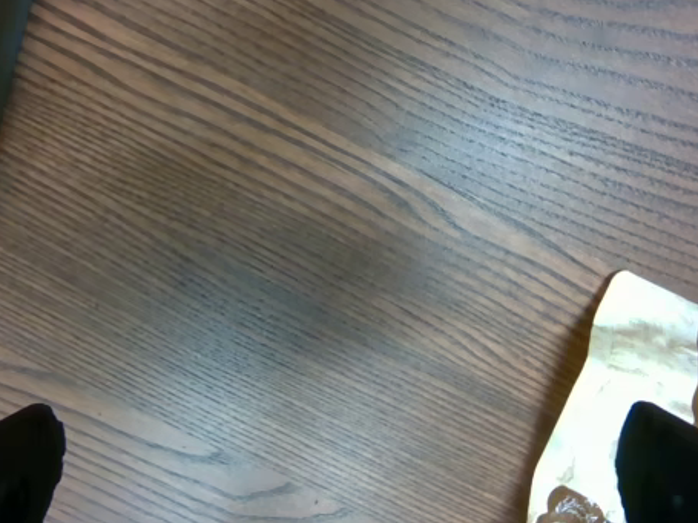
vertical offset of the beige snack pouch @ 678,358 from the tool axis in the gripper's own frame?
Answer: Shift 6.7 cm down.
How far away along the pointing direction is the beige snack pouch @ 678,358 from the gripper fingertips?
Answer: Roughly 11.0 cm ahead of the tips.
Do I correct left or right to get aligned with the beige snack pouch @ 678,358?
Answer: Going by the photo, right.
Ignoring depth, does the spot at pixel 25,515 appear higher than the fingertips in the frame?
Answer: No.
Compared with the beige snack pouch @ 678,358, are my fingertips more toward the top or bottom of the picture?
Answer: The fingertips are closer to the bottom edge than the beige snack pouch @ 678,358.
